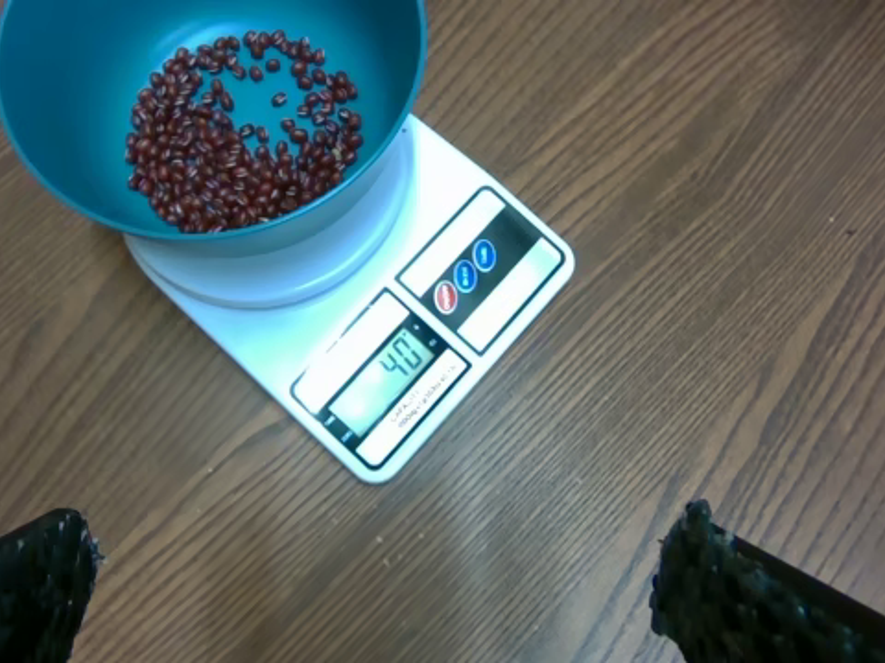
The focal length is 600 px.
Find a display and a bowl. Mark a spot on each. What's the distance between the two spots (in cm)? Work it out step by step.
Display: pixel (393, 369), depth ≈ 27.9 cm
Bowl: pixel (82, 48), depth ≈ 26.5 cm
Offset across the image ≈ 20.1 cm
Depth offset = 27.9 - 26.5 = 1.4 cm
Straight-line distance = √(offset across the image² + depth offset²) = √(20.1² + 1.4²) = 20.1 cm
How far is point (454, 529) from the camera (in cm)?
27.9
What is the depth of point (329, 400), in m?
0.28
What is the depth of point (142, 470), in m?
0.29
